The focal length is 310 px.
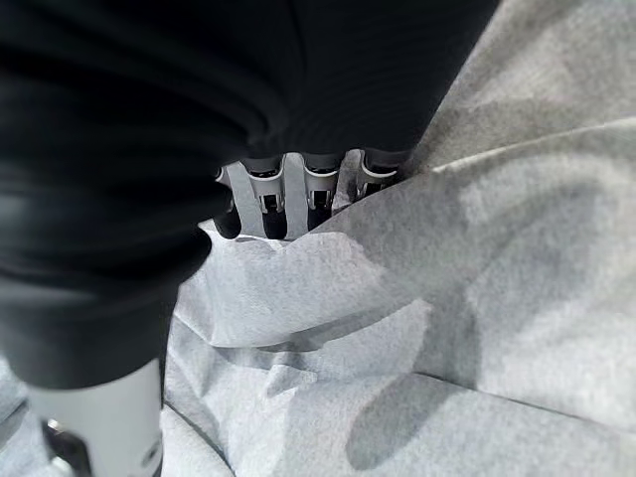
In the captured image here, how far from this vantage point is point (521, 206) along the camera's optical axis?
9.9 cm

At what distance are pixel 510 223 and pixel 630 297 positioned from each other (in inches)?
1.49

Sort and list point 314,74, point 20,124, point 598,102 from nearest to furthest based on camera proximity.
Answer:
point 20,124, point 314,74, point 598,102

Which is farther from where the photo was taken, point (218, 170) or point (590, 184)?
point (590, 184)

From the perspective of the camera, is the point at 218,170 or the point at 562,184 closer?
the point at 218,170

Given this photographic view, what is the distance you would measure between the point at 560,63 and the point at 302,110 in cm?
8.3

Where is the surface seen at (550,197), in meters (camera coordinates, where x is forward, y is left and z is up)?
(0.096, -0.076, 0.017)

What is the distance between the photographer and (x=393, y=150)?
0.093 meters

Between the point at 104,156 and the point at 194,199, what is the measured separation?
1.7 centimetres

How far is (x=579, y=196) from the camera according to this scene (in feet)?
0.305

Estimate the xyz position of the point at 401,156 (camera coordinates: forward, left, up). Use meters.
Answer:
(0.098, -0.031, 0.030)

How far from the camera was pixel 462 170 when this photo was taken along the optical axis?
0.101 metres

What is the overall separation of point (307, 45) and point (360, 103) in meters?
0.021

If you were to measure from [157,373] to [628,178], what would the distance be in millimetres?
136

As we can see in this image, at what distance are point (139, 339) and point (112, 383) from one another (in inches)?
0.40

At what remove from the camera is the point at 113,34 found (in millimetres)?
40

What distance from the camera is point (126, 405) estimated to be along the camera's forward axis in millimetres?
68

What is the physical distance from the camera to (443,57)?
6.1 cm

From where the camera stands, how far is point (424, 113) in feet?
0.258

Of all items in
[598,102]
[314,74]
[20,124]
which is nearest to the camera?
[20,124]

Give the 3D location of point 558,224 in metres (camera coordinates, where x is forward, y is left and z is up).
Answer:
(0.097, -0.079, 0.009)

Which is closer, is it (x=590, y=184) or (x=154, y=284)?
(x=154, y=284)

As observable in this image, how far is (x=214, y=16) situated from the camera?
4.5 centimetres
